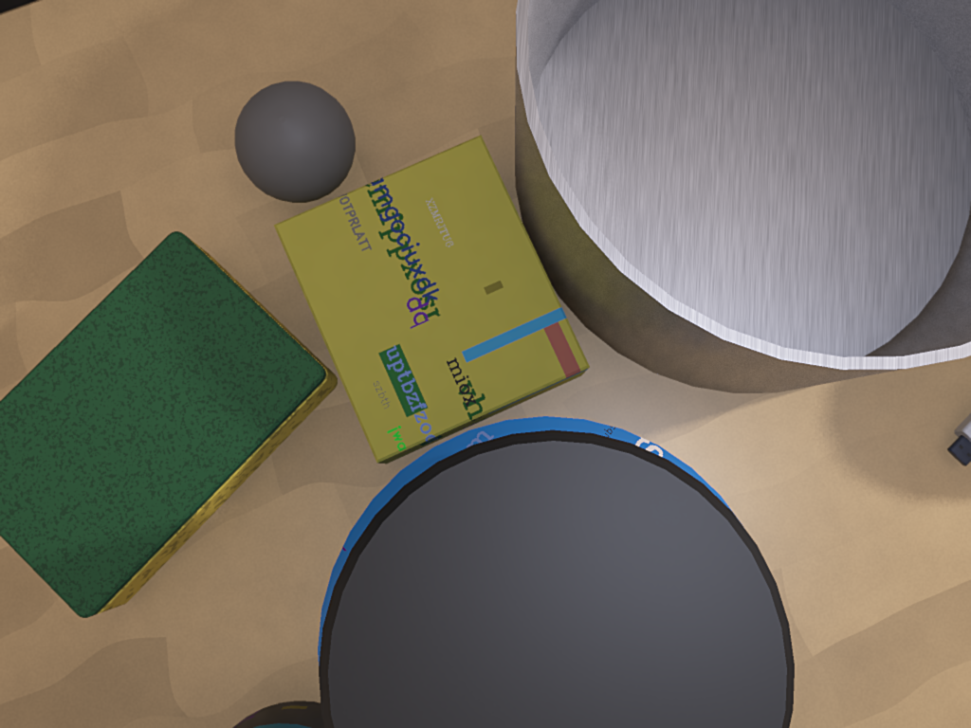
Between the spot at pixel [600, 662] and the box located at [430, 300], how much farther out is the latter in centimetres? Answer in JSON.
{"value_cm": 13.2}
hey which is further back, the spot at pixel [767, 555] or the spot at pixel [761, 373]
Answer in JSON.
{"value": "spot at pixel [767, 555]"}
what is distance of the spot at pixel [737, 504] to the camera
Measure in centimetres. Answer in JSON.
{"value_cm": 30.4}
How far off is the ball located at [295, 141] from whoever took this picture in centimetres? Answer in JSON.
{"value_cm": 28.0}
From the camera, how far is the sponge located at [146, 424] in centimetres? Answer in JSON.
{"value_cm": 27.8}
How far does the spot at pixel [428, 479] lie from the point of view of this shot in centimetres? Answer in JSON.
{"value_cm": 15.6}
